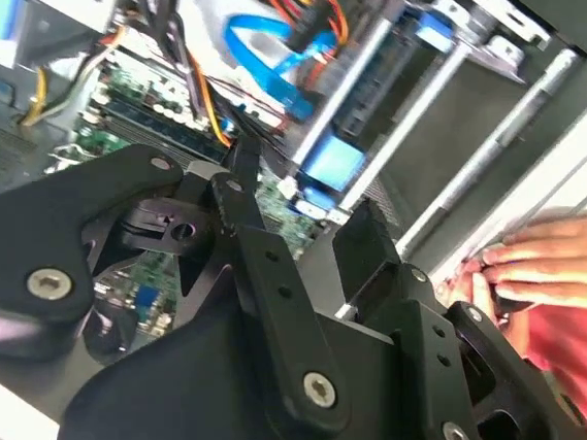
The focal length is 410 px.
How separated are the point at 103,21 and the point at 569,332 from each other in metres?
0.698

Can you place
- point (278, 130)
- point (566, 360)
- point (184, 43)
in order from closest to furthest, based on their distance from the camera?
point (184, 43), point (278, 130), point (566, 360)

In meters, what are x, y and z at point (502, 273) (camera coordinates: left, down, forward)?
(-0.218, 0.056, 0.433)

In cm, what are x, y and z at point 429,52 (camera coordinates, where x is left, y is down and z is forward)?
(-6.8, -8.4, 20.5)

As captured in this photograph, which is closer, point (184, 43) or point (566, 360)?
point (184, 43)

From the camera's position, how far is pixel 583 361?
0.603m

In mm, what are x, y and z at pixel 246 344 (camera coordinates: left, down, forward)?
(8, 22, 72)

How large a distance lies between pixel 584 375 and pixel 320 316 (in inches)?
27.42

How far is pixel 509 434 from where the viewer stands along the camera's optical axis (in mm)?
92

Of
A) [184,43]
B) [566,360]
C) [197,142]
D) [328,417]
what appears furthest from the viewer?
[566,360]

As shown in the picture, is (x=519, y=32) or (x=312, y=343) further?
(x=519, y=32)

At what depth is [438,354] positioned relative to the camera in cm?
8.5

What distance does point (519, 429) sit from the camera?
90 mm

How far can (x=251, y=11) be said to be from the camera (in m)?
0.327

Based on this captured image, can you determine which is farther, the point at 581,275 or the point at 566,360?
the point at 566,360

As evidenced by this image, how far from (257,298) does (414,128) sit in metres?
0.303

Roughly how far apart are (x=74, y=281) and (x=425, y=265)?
21.8cm

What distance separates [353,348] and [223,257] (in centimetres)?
3.4

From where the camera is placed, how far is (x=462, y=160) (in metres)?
0.242

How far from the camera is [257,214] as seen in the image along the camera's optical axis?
10.4 centimetres

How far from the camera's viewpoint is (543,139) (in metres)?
0.210

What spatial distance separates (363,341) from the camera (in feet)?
0.282
